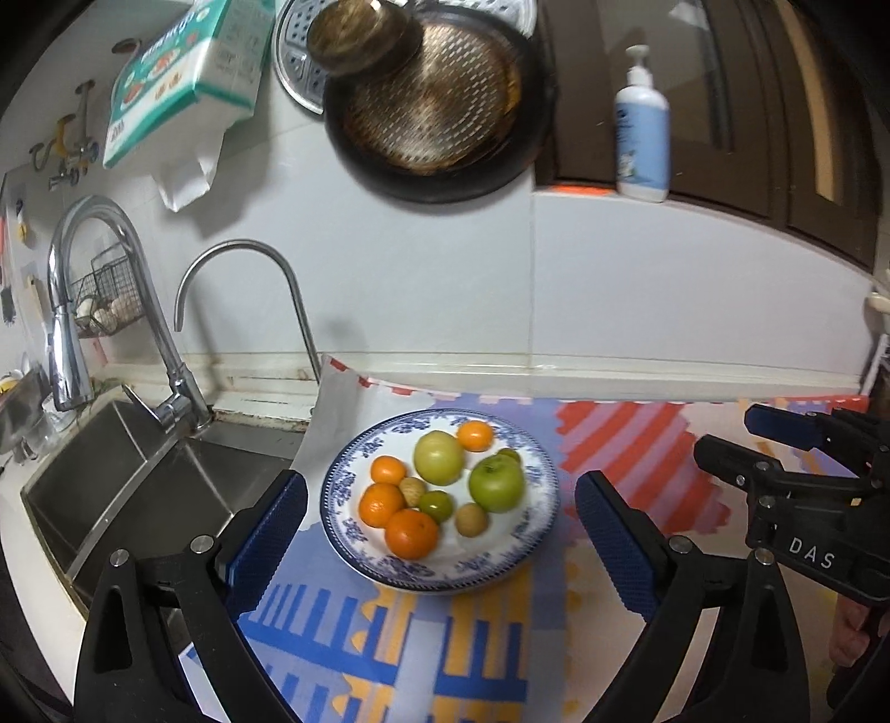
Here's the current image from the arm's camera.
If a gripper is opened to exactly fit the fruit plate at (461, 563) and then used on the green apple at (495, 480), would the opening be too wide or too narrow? too wide
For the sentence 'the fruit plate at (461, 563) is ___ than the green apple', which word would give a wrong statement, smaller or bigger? smaller
